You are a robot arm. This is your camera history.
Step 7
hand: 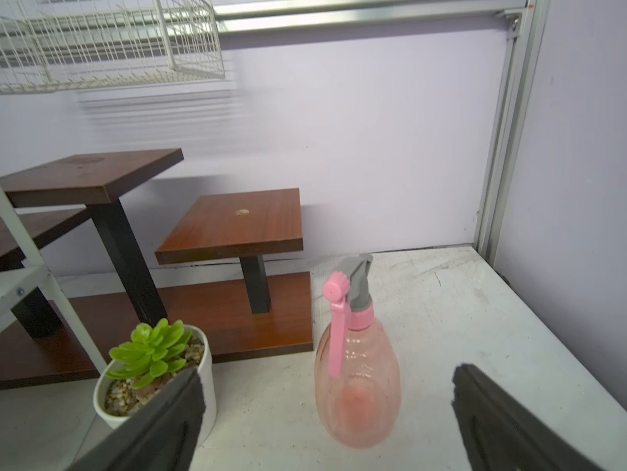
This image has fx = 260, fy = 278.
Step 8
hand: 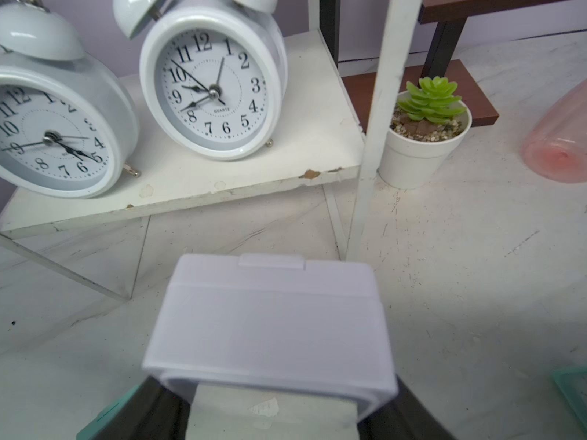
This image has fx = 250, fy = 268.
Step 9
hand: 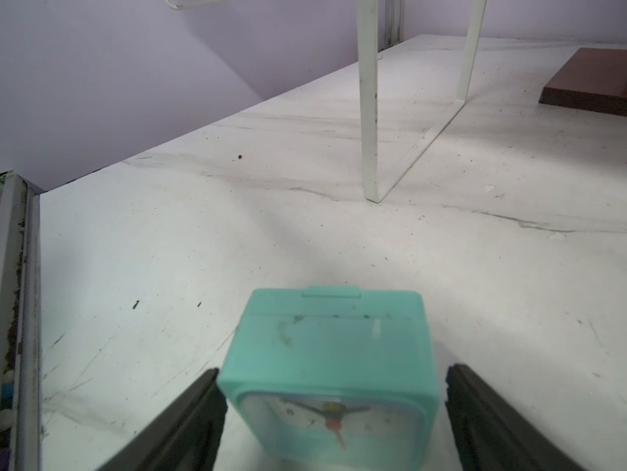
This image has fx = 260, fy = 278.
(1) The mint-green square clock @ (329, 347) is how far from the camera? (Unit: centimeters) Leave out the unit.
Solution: 7.5
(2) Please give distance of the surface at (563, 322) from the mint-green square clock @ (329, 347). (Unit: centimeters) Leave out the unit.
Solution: 13.0
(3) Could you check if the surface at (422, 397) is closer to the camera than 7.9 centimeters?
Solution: yes
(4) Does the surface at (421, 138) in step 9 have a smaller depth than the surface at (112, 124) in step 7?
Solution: yes
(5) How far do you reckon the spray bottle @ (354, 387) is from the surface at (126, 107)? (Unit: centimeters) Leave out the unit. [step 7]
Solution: 50.8
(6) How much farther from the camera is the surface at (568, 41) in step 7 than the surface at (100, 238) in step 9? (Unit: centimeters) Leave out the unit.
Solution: 7.5
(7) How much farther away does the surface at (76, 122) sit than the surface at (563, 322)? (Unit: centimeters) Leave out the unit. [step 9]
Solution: 24.6
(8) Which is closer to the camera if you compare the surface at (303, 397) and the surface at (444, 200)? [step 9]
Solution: surface at (303, 397)
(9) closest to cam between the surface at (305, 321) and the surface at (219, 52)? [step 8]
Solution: surface at (305, 321)
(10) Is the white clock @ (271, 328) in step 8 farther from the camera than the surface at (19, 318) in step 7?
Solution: no
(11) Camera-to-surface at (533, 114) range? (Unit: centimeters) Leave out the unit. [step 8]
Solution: 40.3
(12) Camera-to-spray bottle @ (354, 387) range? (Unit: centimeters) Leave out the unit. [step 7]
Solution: 22.6
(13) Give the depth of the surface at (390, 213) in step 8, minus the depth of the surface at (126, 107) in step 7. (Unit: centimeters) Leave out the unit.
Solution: -10.0
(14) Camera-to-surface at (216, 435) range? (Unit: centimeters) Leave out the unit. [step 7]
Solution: 28.1
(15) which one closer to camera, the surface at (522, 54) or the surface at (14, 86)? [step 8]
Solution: surface at (14, 86)
